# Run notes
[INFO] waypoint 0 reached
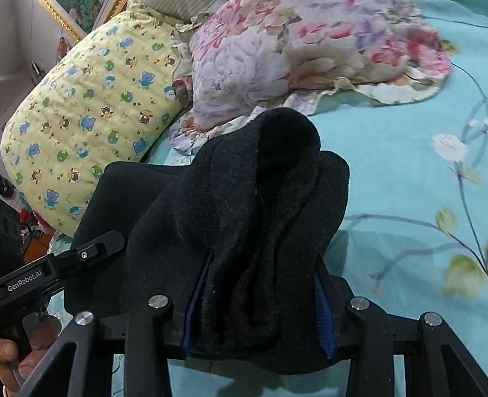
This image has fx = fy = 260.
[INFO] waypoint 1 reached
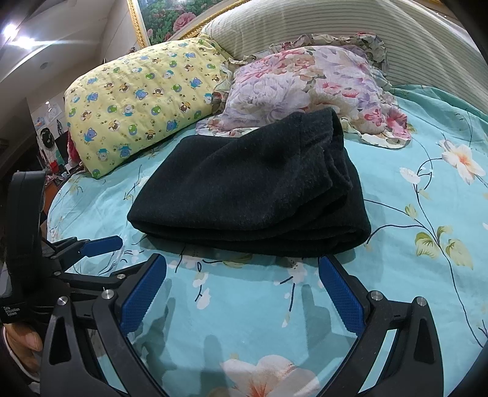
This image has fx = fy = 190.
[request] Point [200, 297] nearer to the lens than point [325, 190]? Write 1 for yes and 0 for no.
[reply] 0
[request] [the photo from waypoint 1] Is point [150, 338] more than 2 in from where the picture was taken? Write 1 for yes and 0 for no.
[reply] 1
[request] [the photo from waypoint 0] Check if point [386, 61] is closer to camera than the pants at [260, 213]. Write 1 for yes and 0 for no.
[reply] 0
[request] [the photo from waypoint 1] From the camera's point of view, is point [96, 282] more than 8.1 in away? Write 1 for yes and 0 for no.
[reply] 0
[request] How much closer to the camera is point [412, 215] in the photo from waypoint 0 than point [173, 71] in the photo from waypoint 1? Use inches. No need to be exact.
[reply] 9 in
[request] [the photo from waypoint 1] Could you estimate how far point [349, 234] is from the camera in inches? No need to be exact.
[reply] 5 in
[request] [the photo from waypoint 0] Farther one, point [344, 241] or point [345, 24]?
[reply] point [345, 24]
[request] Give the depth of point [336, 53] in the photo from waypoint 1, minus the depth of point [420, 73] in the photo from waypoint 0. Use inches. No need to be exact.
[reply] 2 in
